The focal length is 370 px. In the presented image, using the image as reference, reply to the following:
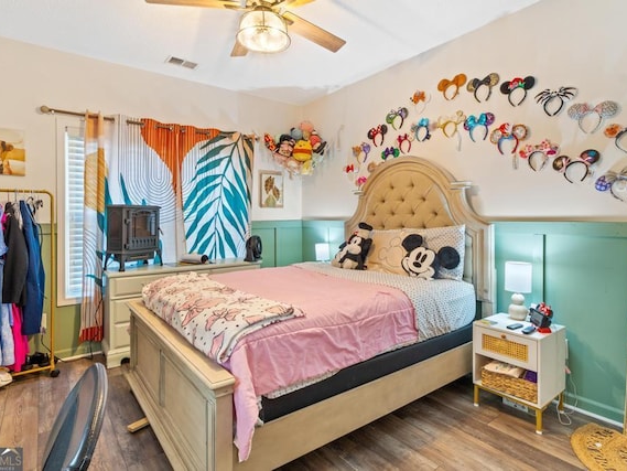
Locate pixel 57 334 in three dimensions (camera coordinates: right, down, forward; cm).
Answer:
(-223, 87, 315)

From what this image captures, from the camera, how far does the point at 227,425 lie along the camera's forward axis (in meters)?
1.43

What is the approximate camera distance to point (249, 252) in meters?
3.76

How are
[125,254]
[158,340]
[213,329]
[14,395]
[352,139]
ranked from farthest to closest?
1. [352,139]
2. [125,254]
3. [14,395]
4. [158,340]
5. [213,329]

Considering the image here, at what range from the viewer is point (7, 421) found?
219 cm

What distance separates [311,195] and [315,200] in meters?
0.11

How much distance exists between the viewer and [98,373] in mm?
856

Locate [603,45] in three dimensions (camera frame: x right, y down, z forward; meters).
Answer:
(1.76, -1.15, 2.27)

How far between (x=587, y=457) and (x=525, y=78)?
2.34 metres

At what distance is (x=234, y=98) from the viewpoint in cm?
411

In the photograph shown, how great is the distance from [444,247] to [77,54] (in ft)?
11.5

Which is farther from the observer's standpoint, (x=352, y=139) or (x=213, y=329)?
(x=352, y=139)

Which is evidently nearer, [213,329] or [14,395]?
[213,329]

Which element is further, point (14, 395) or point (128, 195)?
point (128, 195)

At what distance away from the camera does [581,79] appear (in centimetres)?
236

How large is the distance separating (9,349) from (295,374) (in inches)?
95.3

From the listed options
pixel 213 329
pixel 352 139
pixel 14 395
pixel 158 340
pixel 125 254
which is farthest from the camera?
pixel 352 139

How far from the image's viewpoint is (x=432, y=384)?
92.7 inches

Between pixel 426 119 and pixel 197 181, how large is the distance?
2.30m

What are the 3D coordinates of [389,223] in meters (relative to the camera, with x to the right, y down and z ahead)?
(0.70, -0.11, 3.39)

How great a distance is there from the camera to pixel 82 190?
3238mm

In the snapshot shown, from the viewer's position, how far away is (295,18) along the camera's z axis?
85.7 inches

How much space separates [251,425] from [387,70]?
3.35 meters
